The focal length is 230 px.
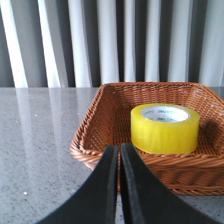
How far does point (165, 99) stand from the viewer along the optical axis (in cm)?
54.1

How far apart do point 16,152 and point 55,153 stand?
6.7 cm

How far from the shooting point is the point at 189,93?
0.531m

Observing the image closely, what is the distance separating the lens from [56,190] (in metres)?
0.308

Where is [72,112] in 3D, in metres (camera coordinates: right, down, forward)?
(-0.096, 0.003, 0.564)

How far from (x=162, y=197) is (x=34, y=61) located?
0.768 meters

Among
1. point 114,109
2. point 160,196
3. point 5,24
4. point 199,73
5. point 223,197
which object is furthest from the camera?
point 199,73

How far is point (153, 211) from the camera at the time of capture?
6.3 centimetres

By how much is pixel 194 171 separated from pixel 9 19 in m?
0.683

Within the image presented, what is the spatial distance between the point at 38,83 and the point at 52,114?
284 millimetres

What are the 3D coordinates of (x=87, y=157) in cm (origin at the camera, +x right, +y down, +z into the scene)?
(-2.7, 4.8, 25.2)

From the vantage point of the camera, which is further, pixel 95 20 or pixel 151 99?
pixel 95 20

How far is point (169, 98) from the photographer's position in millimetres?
540

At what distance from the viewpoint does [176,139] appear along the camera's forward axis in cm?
32.8

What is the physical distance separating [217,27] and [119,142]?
20.32 inches

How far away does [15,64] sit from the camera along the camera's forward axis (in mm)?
758

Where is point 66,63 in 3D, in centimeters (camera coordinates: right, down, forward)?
(-15.3, -16.3, 76.8)

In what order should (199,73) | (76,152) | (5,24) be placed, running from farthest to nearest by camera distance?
1. (199,73)
2. (5,24)
3. (76,152)

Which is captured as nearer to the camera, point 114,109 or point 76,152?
point 76,152

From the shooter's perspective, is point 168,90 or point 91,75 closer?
point 168,90

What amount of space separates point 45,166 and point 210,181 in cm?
23.2

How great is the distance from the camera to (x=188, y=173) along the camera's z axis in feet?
0.849

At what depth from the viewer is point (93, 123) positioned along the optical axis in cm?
36.2
